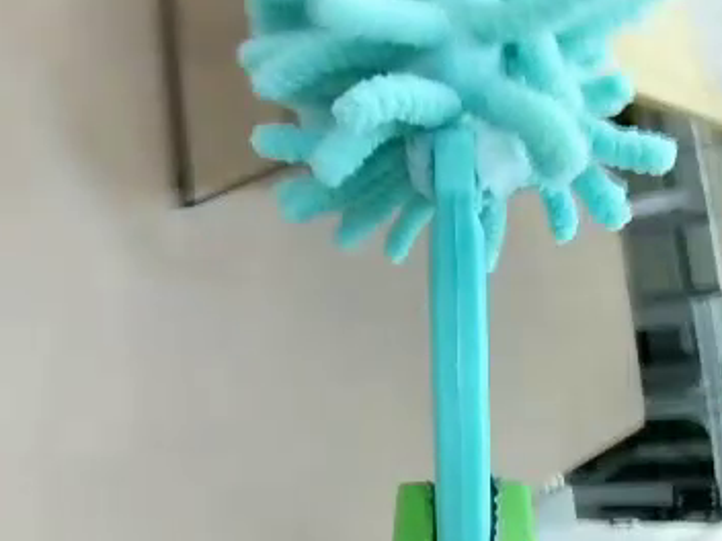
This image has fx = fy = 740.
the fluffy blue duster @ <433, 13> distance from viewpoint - 12.4 cm
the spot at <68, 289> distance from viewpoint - 52.9 cm
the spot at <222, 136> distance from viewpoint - 64.8 cm
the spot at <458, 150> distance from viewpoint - 12.7 cm
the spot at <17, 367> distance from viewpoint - 49.1 cm
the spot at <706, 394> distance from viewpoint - 195.4 cm
